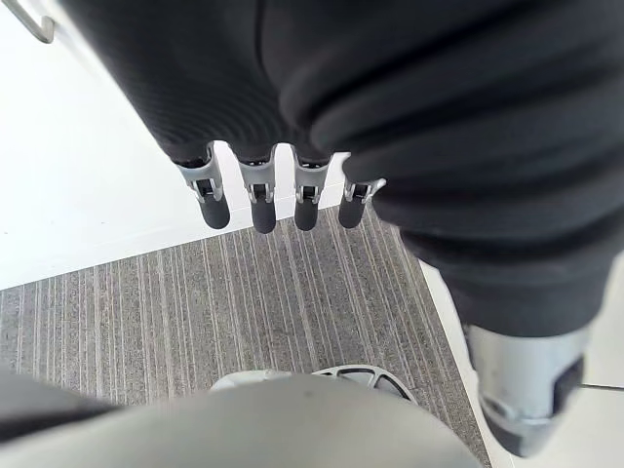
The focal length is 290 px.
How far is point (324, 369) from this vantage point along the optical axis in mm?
549

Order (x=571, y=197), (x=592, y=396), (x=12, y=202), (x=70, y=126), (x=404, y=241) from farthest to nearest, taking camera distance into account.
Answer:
(x=12, y=202) → (x=70, y=126) → (x=592, y=396) → (x=404, y=241) → (x=571, y=197)

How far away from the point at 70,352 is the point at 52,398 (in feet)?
2.233

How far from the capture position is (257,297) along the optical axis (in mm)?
604

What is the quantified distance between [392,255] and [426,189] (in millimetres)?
566

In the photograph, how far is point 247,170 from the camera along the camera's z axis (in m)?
0.155

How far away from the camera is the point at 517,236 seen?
5.9 centimetres

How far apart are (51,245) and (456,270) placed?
780mm

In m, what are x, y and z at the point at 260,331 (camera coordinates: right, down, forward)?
(-0.118, 0.173, 0.580)

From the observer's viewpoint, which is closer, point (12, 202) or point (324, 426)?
point (324, 426)

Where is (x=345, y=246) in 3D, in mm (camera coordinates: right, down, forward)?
(53, 7, 628)

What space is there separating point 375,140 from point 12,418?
11.9cm

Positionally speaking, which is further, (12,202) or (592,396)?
(12,202)

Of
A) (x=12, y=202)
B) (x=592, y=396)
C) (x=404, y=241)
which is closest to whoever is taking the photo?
(x=404, y=241)

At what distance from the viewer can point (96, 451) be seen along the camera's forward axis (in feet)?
0.226

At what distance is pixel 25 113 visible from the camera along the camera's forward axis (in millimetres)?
334

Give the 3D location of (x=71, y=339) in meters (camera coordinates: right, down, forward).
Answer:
(-0.513, 0.199, 0.607)

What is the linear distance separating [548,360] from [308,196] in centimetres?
13.2

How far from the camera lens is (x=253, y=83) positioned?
0.214 ft

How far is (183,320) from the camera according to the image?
60.1 cm

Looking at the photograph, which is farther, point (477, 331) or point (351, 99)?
point (477, 331)

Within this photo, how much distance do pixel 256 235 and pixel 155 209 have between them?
0.201 meters

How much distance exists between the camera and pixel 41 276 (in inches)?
25.84
